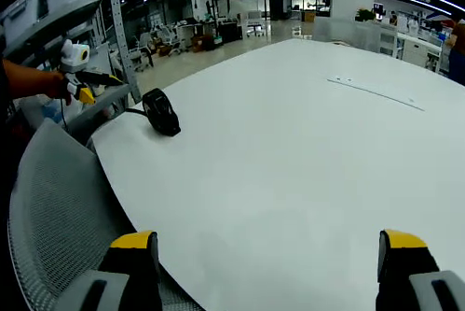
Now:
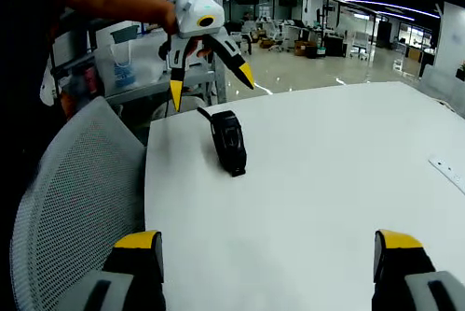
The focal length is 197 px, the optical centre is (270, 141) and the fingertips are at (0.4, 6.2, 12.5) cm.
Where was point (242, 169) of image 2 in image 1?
[178, 128]
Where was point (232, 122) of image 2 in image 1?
[160, 94]
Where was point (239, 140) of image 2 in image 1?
[169, 106]
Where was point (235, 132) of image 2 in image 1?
[163, 99]
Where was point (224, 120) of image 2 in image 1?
[153, 94]
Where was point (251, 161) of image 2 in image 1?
[182, 123]
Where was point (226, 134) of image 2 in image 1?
[158, 103]
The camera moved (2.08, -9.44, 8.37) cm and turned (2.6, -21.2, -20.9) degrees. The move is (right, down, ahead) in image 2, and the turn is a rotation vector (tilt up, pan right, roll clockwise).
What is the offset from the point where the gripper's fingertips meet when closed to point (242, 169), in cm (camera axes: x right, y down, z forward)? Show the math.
Same point in image 1: (178, 128)
Lens distortion: too large to triangulate
Depth by eye ≈ 32.8 cm
Right of the camera = (x − centre x) × depth ÷ focal length = (242 − 270) × 32.8 ÷ 197 = -4.7 cm
Down from the camera = (y − centre y) × depth ÷ focal length = (169 − 141) × 32.8 ÷ 197 = 4.7 cm
From the fingertips = (right, down, depth) − fingertips = (-4.7, 4.7, 32.8) − (0.4, 6.2, 12.5) = (-5.1, -1.5, 20.3) cm
Between the fingers? no
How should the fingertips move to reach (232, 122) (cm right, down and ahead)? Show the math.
Same point in image 1: (160, 94)
Lens distortion: too large to triangulate
Depth by eye ≈ 31.4 cm
Right of the camera = (x − centre x) × depth ÷ focal length = (232 − 270) × 31.4 ÷ 197 = -6.1 cm
Down from the camera = (y − centre y) × depth ÷ focal length = (122 − 141) × 31.4 ÷ 197 = -3.0 cm
From the fingertips = (right, down, depth) − fingertips = (-6.1, -3.0, 31.4) − (0.4, 6.2, 12.5) = (-6.5, -9.2, 18.9) cm
Between the fingers? no
